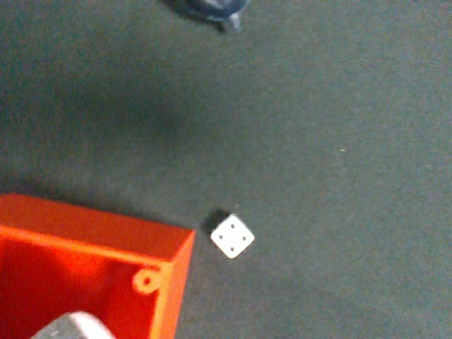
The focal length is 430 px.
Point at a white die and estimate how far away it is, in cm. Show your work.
Pixel: (232, 236)
Endpoints: (219, 223), (244, 248)
Size in pixels = √((244 − 219)² + (248 − 223)²) = 35 px
Real size ≈ 1.8 cm
Depth = focal length × real size / size in pixels = 430 × 1.8 / 35 = 22.1 cm
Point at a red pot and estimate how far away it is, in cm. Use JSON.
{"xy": [92, 275], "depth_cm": 23.3}
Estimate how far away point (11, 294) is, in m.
0.234
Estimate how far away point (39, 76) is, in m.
0.235
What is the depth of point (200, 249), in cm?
23.4
